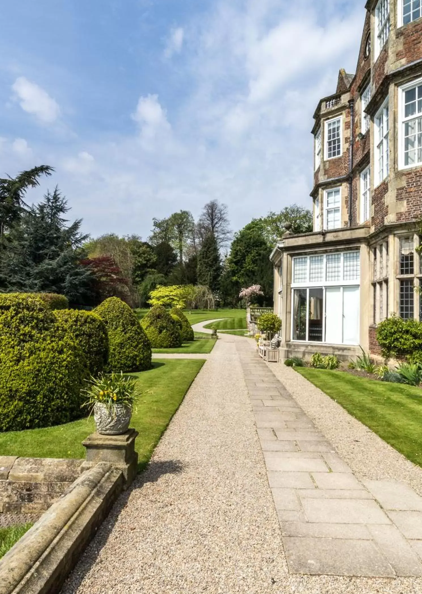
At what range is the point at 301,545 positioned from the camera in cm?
384

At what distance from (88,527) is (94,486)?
1.87 ft

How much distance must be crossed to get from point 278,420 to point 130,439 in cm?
366

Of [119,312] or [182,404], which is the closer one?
[182,404]

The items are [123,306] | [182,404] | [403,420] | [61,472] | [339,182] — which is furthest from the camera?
[339,182]

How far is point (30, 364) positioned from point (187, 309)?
47.2 m

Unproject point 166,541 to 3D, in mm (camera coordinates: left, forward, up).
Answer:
(377, 3961, -2092)

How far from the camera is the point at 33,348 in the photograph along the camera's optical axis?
751 centimetres

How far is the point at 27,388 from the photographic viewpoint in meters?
7.29

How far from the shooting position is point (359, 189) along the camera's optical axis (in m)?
17.3

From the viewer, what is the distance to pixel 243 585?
3309 millimetres

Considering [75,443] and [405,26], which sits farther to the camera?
[405,26]

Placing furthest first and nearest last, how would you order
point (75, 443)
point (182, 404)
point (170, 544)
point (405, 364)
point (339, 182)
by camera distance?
point (339, 182) → point (405, 364) → point (182, 404) → point (75, 443) → point (170, 544)

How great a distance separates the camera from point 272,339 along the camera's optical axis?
62.5 feet

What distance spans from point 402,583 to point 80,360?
655 centimetres

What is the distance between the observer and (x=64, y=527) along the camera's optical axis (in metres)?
3.62

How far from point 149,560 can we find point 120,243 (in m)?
50.9

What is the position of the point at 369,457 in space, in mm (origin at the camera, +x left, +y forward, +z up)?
(-2206, 6107, -2202)

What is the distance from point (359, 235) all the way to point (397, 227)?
86.0 inches

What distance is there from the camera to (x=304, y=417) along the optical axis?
8.24 m

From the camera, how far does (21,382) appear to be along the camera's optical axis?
7274mm

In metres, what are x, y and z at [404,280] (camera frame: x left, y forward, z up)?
(-5.42, 11.76, 0.47)

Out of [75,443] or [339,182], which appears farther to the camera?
[339,182]
